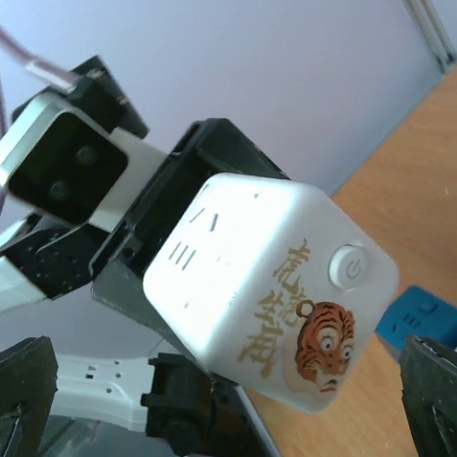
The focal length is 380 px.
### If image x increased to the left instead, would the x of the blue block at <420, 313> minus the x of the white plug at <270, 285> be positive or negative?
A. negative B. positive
A

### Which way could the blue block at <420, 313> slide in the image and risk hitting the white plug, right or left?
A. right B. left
B

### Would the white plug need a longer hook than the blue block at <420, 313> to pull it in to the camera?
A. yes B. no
B

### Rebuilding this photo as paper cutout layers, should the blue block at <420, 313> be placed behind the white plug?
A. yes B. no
A

